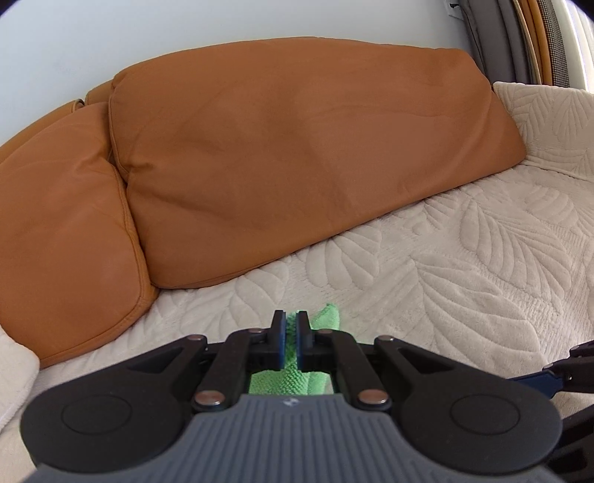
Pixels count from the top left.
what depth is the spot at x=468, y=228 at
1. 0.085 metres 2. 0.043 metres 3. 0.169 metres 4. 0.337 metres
4
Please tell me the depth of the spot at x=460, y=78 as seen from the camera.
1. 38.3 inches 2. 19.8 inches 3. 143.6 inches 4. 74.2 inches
2
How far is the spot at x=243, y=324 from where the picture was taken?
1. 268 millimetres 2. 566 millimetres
1
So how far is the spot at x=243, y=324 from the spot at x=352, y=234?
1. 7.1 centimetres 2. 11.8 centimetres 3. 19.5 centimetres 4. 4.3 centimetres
3
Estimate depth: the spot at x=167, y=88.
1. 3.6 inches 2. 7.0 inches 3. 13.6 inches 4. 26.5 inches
3
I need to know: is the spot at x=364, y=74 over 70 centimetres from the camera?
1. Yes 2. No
2
